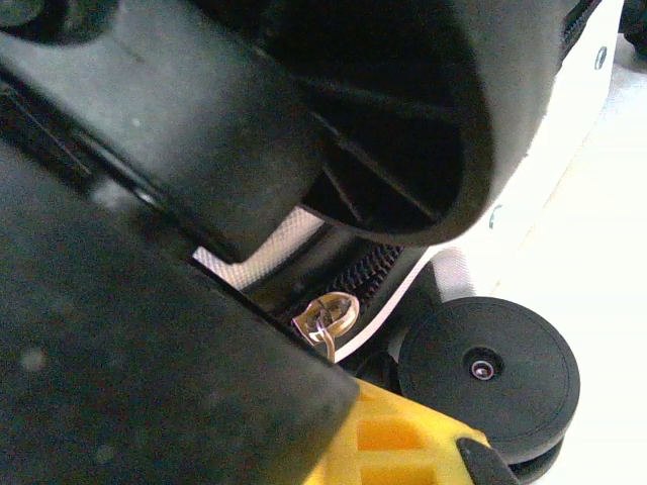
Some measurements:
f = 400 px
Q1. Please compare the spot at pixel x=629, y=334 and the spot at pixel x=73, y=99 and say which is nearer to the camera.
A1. the spot at pixel x=73, y=99

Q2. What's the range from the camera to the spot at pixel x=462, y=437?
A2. 6.4 cm

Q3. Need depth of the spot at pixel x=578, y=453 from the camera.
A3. 14.3 cm

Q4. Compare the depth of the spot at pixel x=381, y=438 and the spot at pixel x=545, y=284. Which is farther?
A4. the spot at pixel x=545, y=284

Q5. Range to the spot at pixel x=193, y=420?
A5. 4.3 cm

